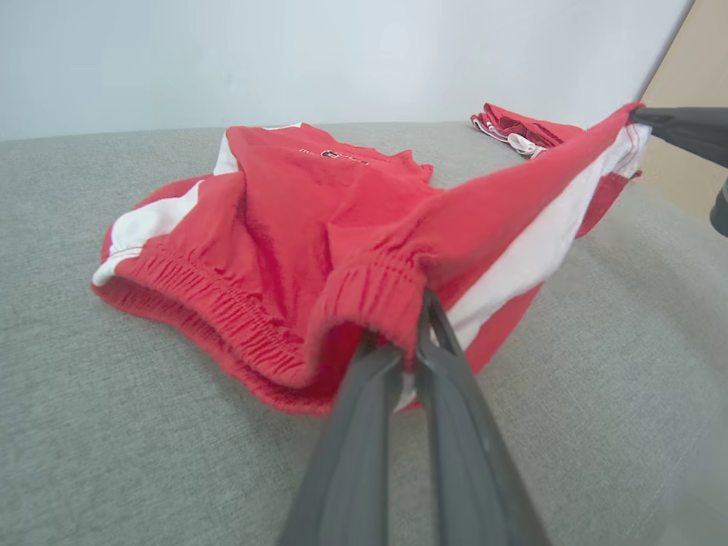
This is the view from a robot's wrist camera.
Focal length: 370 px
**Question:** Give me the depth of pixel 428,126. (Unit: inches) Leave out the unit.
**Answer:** 20.7

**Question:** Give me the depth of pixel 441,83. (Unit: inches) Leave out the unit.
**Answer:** 29.5

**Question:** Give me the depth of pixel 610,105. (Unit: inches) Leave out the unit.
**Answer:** 43.9

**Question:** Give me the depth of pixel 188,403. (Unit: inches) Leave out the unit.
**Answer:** 6.4

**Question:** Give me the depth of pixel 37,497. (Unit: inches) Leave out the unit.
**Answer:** 5.1

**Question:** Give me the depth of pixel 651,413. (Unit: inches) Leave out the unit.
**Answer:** 8.5

